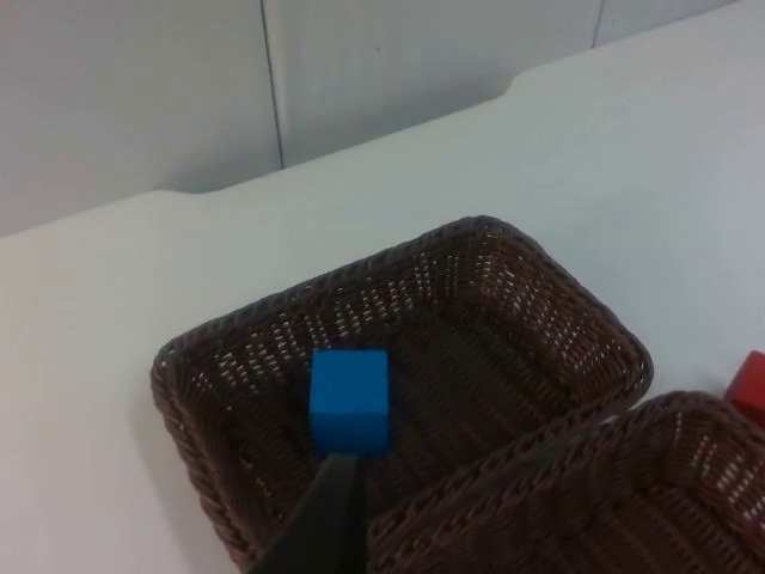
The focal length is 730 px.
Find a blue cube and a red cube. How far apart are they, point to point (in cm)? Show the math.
Blue cube: pixel (349, 379), depth ≈ 46.4 cm
Red cube: pixel (745, 394), depth ≈ 48.8 cm
Difference across the image ≈ 26.0 cm
Depth difference = 48.8 − 46.4 = 2.4 cm
Straight-line distance = √(difference across the image² + depth difference²) = √(26.0² + 2.4²) = 26.1 cm
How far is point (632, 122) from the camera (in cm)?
77.5
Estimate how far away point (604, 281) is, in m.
0.619
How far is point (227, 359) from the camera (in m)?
0.500
